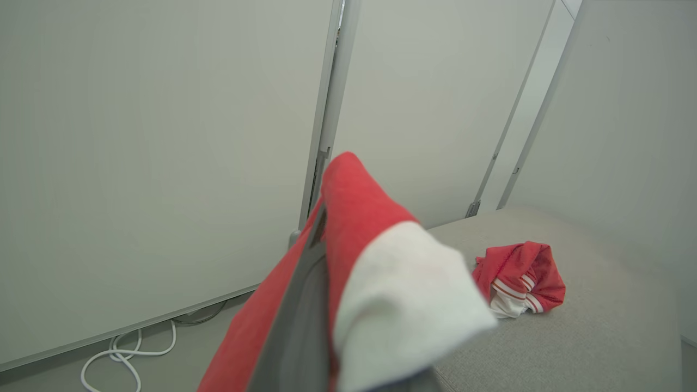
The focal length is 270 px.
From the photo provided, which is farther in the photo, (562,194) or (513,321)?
(562,194)

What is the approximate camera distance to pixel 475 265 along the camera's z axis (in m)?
0.559

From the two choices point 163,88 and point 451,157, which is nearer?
point 163,88

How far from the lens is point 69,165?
0.420 metres

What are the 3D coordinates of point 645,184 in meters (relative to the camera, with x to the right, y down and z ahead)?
(1.071, -0.017, 0.906)

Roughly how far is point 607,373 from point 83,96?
2.960ft

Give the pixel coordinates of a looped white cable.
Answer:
(125, 348)

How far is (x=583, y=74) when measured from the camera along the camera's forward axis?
1050 millimetres

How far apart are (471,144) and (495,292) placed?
0.876m

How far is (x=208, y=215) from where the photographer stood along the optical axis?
60.5 cm

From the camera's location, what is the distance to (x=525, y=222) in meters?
0.877

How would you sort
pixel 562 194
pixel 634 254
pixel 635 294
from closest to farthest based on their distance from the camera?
pixel 635 294 < pixel 634 254 < pixel 562 194

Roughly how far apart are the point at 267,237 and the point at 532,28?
4.338 ft

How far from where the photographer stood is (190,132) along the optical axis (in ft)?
1.693

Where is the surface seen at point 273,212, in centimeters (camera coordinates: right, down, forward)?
(-20.1, 6.2, 71.3)

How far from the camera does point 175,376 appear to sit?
0.583m

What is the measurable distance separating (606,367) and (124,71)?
2.905ft

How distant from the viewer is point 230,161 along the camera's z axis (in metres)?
0.588
